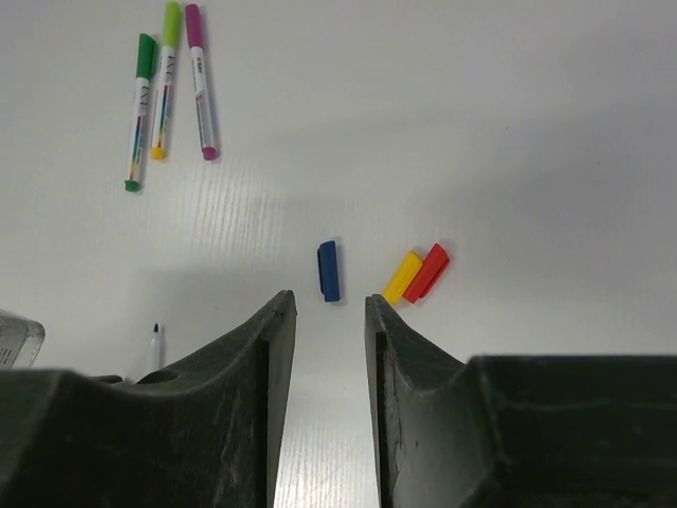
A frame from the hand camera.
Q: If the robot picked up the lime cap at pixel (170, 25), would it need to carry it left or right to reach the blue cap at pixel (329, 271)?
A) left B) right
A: B) right
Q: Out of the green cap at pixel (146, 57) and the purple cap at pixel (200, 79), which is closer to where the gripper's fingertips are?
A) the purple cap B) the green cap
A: A) the purple cap
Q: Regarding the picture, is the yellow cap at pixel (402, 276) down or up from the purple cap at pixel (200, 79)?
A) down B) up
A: A) down
